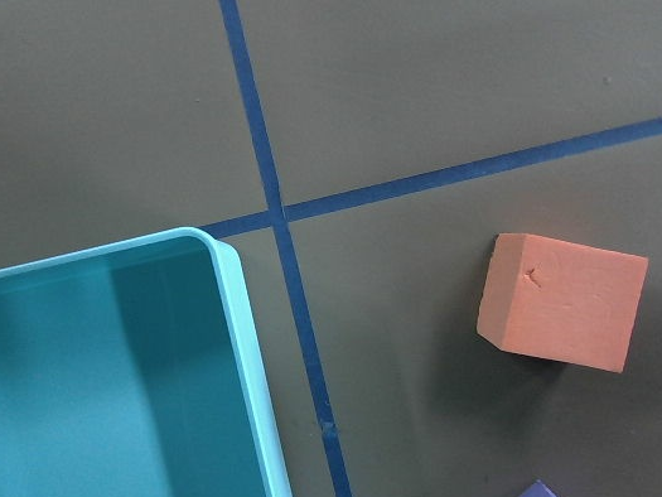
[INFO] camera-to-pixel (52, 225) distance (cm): 35.8
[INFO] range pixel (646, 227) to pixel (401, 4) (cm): 19.8
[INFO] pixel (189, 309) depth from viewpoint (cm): 35.8
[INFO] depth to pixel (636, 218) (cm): 35.9
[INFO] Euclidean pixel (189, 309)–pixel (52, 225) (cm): 10.0
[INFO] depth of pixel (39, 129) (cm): 35.6
